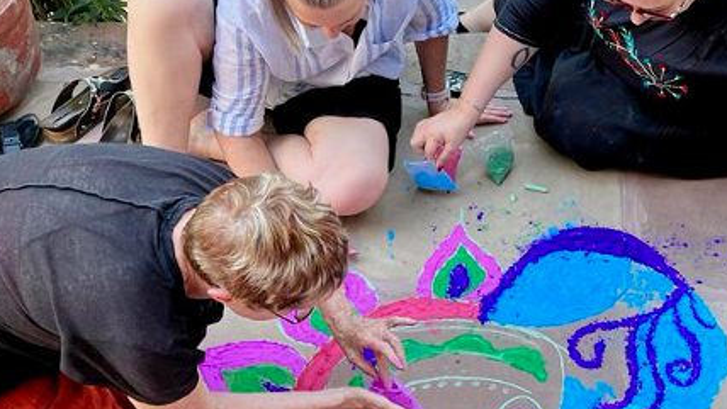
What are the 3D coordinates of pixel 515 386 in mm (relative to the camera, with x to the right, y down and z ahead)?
(355, 425, 2502)

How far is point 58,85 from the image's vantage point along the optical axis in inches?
137

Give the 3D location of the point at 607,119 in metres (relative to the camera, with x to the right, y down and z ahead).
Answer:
(0.66, -0.23, 2.88)

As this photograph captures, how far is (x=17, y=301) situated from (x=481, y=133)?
1.60 m

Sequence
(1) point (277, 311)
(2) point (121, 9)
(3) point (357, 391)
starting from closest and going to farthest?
(1) point (277, 311), (3) point (357, 391), (2) point (121, 9)

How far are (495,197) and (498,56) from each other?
389mm

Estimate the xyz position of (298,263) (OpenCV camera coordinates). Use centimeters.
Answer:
(-10, 10, 177)

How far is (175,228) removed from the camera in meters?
1.88

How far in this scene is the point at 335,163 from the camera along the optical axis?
284cm

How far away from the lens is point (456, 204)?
117 inches

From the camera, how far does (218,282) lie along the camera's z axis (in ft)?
5.87

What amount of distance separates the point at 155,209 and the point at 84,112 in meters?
1.43

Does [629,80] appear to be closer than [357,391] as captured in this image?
No

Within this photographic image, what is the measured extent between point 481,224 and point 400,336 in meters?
0.43

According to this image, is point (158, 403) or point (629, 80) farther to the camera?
point (629, 80)

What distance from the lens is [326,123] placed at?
291cm

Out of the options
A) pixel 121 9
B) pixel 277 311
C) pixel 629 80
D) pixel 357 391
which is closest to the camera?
pixel 277 311

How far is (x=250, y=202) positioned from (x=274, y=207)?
39 millimetres

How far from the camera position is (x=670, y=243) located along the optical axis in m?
2.76

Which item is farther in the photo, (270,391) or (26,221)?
(270,391)

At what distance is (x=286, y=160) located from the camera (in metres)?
2.92

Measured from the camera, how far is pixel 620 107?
9.39 ft

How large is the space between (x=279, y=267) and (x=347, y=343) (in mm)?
746
